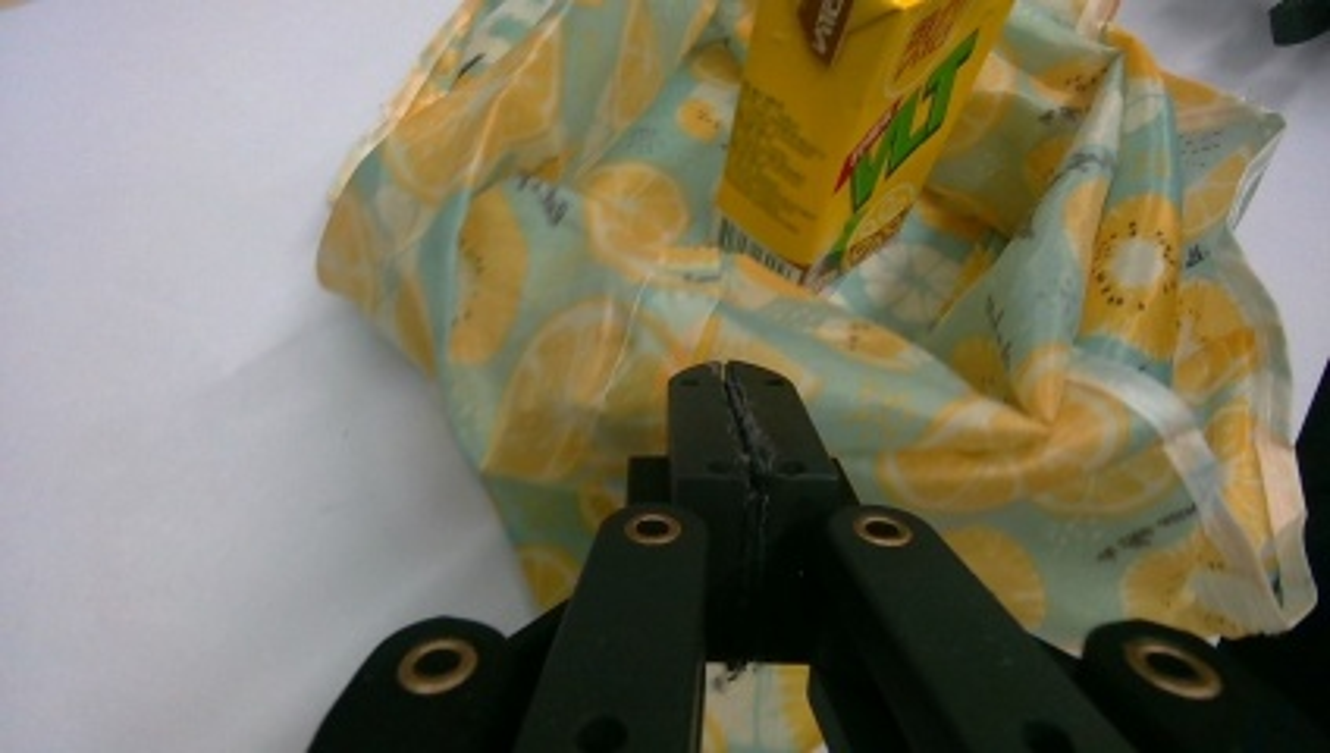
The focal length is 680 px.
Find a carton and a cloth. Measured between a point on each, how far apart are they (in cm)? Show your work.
Carton: at (854, 120), depth ≈ 17.1 cm
Cloth: at (1021, 425), depth ≈ 12.3 cm
Difference across the image ≈ 7.5 cm
Depth difference = 17.1 − 12.3 = 4.8 cm
Distance = √(difference across the image² + depth difference²) = √(7.5² + 4.8²) = 8.9 cm
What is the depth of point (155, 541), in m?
0.175
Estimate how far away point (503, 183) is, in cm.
15.5
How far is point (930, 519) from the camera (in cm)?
13.9
